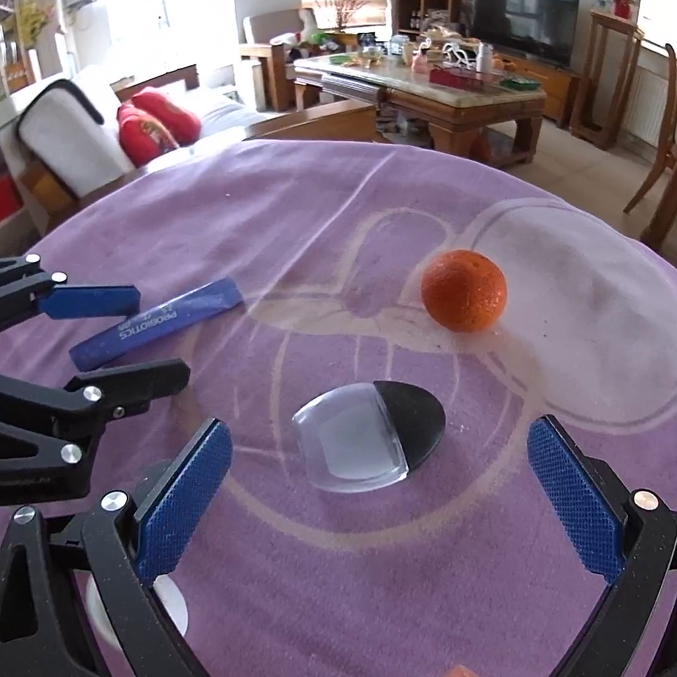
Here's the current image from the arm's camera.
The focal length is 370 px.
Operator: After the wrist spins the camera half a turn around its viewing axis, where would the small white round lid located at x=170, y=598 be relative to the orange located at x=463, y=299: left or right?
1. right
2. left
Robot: 1.
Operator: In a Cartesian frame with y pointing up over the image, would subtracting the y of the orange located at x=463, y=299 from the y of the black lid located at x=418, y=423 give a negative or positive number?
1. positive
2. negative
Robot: 2.
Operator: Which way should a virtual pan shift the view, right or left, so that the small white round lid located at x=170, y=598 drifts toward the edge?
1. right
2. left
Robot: 1.
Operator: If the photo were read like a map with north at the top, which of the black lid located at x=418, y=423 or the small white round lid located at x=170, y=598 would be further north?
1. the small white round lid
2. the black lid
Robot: 2.
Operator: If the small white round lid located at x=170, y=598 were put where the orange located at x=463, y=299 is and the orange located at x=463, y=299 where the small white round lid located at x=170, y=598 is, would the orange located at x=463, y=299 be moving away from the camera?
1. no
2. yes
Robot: 1.
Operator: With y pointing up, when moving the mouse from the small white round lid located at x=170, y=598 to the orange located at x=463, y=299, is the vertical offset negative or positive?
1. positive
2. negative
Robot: 1.
